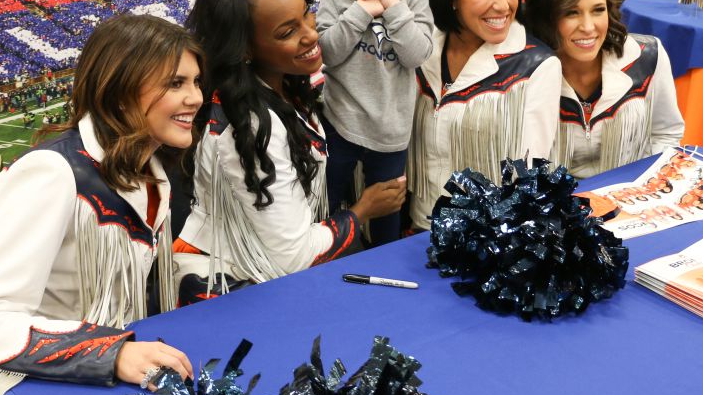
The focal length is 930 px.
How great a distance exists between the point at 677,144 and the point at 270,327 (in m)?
1.44

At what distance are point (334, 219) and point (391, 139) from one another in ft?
1.14

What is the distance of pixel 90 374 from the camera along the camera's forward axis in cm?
141

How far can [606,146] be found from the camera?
2.45 metres

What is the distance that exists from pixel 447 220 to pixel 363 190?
79 cm

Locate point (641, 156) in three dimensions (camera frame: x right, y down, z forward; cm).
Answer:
(81, -11, 253)

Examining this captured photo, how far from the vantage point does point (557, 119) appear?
2357mm

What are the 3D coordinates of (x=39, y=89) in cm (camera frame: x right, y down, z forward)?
(-105, -36, 322)

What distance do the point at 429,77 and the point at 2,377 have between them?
1348 mm

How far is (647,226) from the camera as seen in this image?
197 cm

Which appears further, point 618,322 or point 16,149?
point 16,149

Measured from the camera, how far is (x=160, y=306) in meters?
1.91

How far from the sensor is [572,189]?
1670 mm

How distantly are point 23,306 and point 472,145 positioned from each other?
4.06 feet

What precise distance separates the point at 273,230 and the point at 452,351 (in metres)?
0.57

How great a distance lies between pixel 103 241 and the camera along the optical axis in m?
1.65

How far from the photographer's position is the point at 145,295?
1775 mm

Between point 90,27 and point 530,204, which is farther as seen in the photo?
point 90,27

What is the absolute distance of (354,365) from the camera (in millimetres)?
1458

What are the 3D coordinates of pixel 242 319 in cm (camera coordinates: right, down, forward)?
(-19, 21, 163)

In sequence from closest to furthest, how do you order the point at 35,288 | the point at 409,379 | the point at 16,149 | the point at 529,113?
1. the point at 409,379
2. the point at 35,288
3. the point at 529,113
4. the point at 16,149

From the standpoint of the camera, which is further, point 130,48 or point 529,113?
point 529,113

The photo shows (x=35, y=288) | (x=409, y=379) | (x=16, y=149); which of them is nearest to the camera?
(x=409, y=379)
